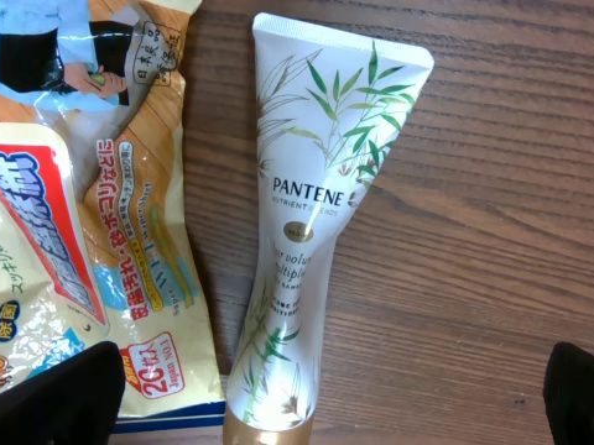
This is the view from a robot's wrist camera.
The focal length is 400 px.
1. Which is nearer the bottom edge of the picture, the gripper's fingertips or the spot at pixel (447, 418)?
the spot at pixel (447, 418)
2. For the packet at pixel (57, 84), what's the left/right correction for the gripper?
3.7 in left
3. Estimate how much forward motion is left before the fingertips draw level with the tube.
4.0 in
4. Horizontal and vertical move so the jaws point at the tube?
0.2 in right; 2.1 in up
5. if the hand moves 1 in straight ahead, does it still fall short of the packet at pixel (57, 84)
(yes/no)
yes
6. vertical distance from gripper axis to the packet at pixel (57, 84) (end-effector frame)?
2.1 in up
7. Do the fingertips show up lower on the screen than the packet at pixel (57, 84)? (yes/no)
yes
